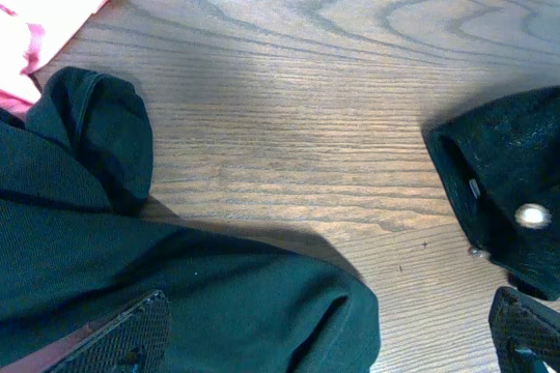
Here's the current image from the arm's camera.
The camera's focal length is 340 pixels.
- Is the pink garment located at x=33, y=25 still farther away than 9 cm along the line the tool tip is pointing? (Y/N)
= Y
- Vertically, in the tool's frame, how far is it from the tool tip's line to the pink garment located at x=33, y=25? Answer in cm.
= 7.1 up
- Robot, how far forward along the approach axis is the black garment located at x=275, y=314 from your fingertips? Answer in cm.
= 10.4
- You're looking through the wrist camera. How would you move to aim straight at the black garment located at x=275, y=314? Answer in cm.
= 3.3 to the left and 11.4 down
- The pink garment located at x=33, y=25 — left of the gripper or not? (Y/N)
= Y
